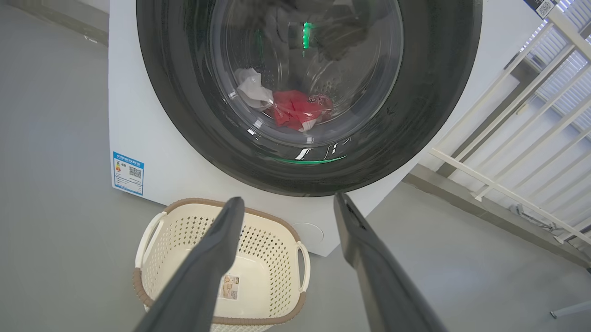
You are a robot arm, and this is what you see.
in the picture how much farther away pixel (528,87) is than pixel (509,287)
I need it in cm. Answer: 14.1 cm
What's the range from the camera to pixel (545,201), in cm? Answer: 137.1 cm
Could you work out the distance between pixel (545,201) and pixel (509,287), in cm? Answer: 87.6 cm
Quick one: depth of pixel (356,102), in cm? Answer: 41.2 cm
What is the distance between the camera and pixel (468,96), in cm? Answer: 35.1 cm
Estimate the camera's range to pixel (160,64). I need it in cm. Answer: 31.8 cm
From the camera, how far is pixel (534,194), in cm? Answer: 135.2 cm
